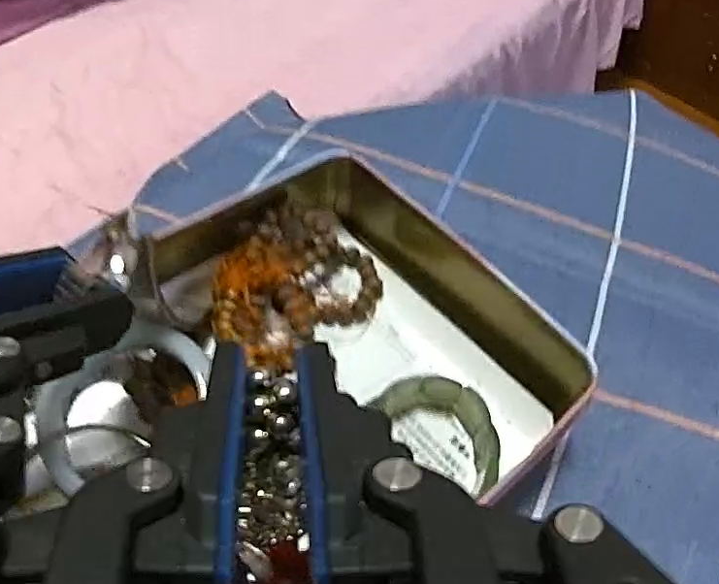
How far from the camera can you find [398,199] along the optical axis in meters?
0.24

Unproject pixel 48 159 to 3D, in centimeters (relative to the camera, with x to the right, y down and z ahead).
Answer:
(-31.0, -12.8, 52.7)

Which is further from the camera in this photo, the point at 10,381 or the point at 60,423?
the point at 60,423

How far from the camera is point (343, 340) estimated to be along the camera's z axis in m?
0.25

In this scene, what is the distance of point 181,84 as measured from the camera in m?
0.61

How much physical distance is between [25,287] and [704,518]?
260 mm

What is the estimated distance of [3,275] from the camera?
0.14 metres

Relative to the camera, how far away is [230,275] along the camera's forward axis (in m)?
0.23

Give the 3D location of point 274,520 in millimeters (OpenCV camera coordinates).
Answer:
(-17, 50, 123)

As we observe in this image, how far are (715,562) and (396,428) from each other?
0.15 meters

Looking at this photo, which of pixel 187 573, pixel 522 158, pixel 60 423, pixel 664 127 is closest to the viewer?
pixel 187 573

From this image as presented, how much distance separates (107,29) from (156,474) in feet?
2.61

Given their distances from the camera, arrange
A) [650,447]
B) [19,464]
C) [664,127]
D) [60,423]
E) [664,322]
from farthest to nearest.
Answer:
[664,127] > [664,322] > [650,447] > [60,423] > [19,464]

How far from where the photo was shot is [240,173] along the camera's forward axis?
0.30 meters

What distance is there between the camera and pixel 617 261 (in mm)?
279

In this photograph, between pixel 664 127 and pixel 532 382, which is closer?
pixel 532 382

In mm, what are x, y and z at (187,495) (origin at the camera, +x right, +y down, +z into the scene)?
(-23, 29, 77)

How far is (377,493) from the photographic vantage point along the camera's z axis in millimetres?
79

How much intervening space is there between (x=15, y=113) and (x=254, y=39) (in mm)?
310

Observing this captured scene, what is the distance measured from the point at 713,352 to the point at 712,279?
45 mm

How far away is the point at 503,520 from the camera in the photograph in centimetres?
8.0

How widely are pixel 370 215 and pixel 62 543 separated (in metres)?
0.21
